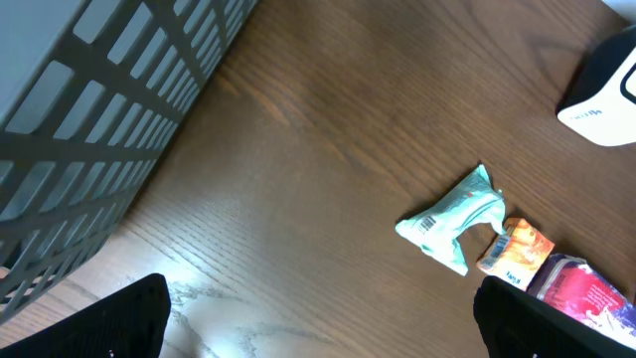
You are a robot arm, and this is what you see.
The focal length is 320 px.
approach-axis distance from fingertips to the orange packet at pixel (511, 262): 211 mm
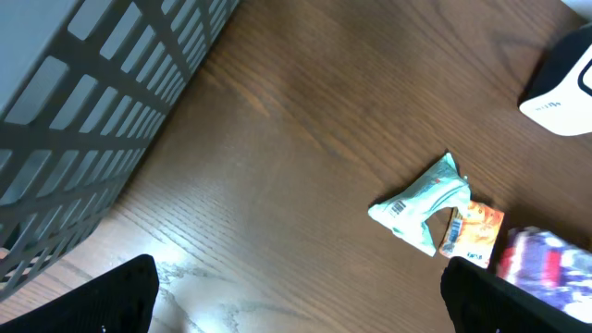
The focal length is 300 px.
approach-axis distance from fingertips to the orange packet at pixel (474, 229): 220 mm
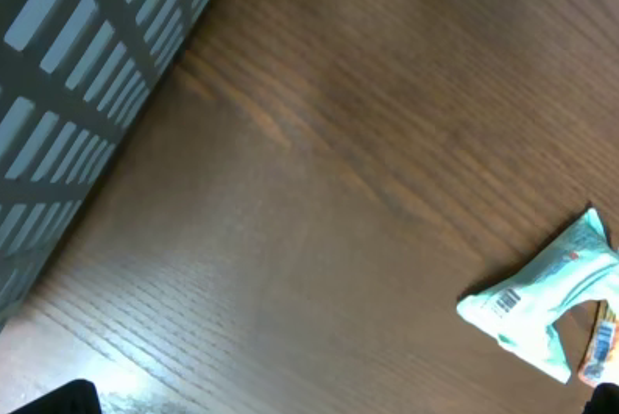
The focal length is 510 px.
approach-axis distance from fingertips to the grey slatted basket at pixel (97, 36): 121 mm
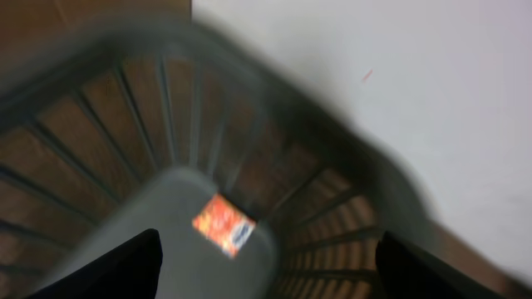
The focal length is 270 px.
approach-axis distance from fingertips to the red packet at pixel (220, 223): 246 mm
